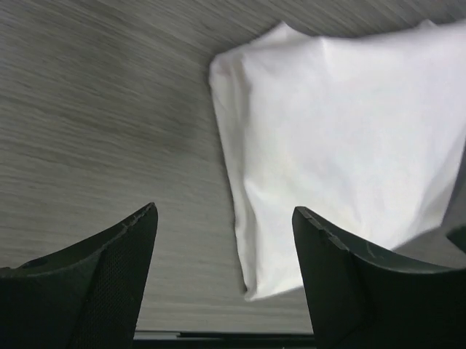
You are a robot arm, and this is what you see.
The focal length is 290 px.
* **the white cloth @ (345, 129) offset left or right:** right: 93 millimeters
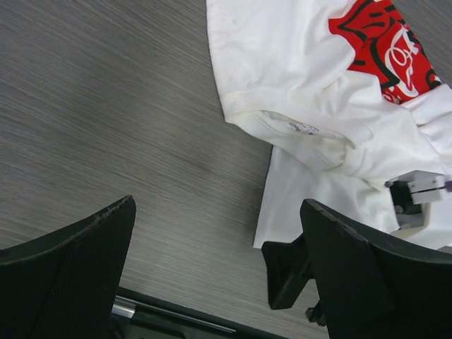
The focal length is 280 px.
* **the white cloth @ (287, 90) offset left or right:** right: 79 millimeters
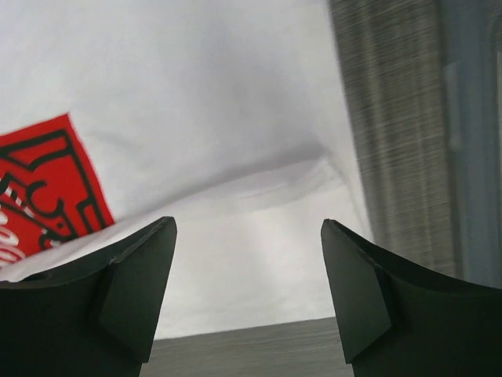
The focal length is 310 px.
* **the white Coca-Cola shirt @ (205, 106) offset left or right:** left: 34 millimeters
